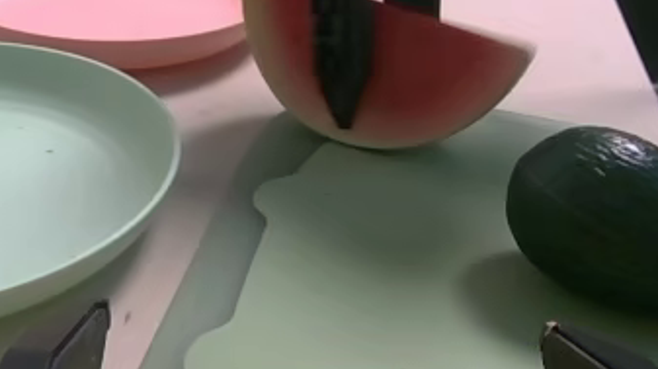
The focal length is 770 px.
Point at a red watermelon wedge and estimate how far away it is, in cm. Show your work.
Pixel: (442, 75)
Opposite edges: (348, 144), (390, 5)
Size in pixels = sqrt((390 - 348)**2 + (144 - 5)**2) = 145 px
True size ~ 6.5 cm
Depth = focal length * true size / size in pixels = 770 * 6.5 / 145 = 34.5 cm
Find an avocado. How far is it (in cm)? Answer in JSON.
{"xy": [610, 215], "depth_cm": 26.1}
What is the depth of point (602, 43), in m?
0.508
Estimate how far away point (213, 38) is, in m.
0.426
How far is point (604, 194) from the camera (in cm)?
26.3
